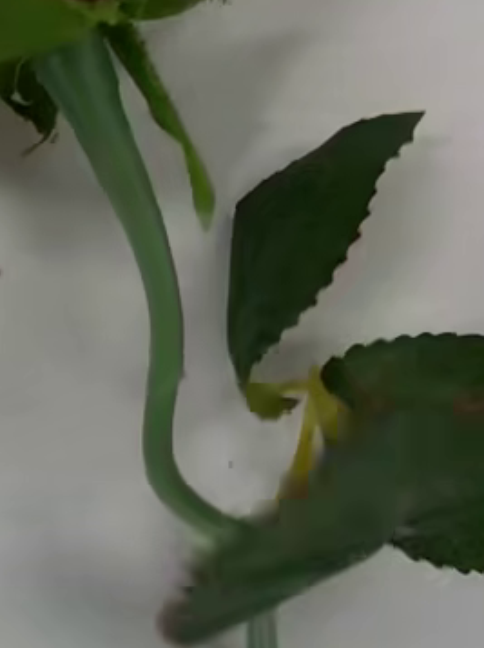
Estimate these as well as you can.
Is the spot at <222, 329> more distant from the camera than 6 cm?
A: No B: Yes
B

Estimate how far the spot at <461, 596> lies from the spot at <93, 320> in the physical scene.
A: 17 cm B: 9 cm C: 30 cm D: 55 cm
B

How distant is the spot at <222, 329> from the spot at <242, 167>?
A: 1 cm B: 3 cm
B

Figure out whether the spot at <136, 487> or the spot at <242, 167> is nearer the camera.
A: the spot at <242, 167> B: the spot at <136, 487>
A

